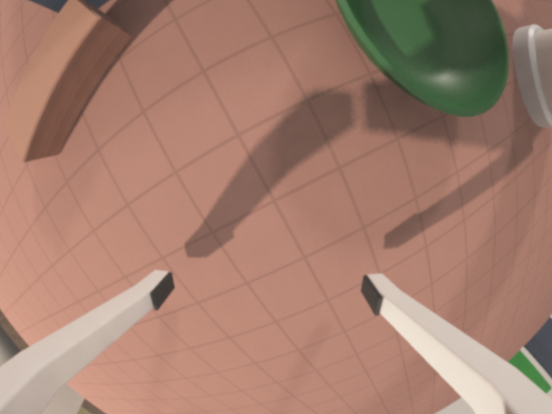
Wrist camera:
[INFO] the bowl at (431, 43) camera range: 8.6 centimetres
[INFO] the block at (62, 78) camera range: 6.2 centimetres
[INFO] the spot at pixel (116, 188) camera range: 10.7 centimetres
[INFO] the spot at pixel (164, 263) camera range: 12.1 centimetres
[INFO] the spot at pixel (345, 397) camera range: 17.9 centimetres
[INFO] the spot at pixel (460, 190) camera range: 11.6 centimetres
